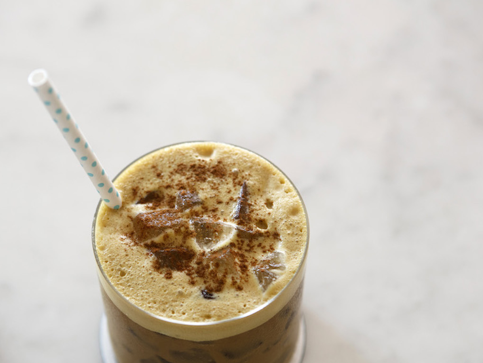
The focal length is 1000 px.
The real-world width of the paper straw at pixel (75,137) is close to 0.3 in.
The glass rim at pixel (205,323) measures 3.3 in across.
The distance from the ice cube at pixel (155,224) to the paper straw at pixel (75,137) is 2.1 in.
